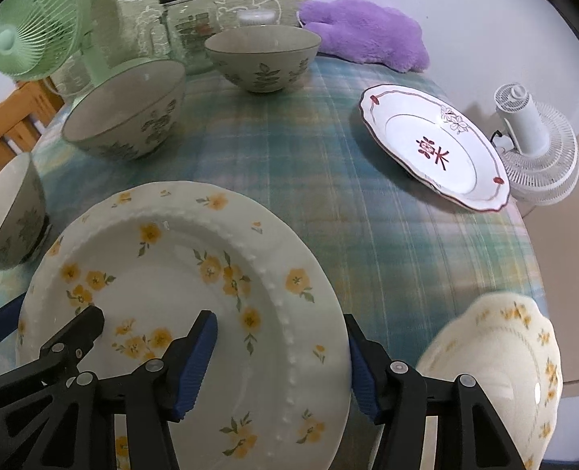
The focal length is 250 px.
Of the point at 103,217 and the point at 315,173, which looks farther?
the point at 315,173

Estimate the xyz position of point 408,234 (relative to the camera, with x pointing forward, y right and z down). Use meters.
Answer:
(0.175, 0.091, -0.001)

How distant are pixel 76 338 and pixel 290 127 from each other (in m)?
0.234

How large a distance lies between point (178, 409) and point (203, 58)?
37.5 centimetres

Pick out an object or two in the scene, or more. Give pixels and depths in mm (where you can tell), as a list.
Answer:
- small white fan [530, 139]
- red-trimmed plate [433, 148]: 221 mm

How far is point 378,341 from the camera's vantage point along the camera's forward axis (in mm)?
139

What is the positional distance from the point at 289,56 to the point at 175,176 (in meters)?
0.151

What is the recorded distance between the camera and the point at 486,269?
0.165 metres

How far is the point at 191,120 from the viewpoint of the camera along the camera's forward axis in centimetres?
22.8

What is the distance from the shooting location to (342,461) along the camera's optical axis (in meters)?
0.101

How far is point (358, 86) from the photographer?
0.276 m

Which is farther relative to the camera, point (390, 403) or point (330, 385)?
point (330, 385)

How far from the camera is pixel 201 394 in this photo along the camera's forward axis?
98 millimetres

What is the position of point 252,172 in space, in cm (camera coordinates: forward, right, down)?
(19.4, -2.9, -5.1)

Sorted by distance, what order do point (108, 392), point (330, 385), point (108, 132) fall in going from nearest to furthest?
point (108, 392)
point (330, 385)
point (108, 132)

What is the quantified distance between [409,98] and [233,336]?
29.3cm

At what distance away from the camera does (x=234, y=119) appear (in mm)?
227

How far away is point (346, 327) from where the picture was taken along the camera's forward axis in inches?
3.90
